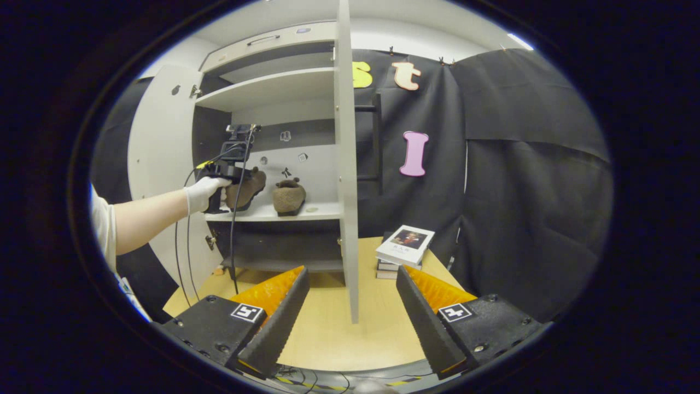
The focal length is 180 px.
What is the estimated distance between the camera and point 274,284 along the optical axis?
0.354 feet

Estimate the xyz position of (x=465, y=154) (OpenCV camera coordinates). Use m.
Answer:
(0.733, -0.336, 0.905)

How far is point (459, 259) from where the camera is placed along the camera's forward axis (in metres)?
1.03

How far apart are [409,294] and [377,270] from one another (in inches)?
22.77

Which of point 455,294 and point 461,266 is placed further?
point 461,266

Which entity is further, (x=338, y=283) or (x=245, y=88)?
(x=338, y=283)

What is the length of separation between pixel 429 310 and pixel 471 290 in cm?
124.9

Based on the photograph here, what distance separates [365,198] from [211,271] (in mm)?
857

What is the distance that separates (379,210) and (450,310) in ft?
3.14

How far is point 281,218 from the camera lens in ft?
1.48

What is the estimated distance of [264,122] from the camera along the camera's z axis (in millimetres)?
607

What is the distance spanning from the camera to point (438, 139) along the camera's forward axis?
2.959 ft

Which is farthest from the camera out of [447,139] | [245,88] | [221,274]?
[447,139]

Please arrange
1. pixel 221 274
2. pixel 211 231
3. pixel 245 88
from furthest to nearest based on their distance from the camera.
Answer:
pixel 221 274, pixel 211 231, pixel 245 88

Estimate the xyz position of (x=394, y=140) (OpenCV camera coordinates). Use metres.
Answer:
(0.250, -0.386, 0.915)

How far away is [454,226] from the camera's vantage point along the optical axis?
105.3cm

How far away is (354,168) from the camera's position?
18.5 cm

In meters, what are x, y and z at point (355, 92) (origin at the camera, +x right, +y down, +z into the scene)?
(0.030, -0.716, 0.836)

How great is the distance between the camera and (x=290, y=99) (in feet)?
1.84

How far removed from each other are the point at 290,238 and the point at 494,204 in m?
1.06

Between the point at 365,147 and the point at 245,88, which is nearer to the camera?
the point at 245,88

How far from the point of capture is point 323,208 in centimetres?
51.2

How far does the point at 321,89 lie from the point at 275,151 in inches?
13.43
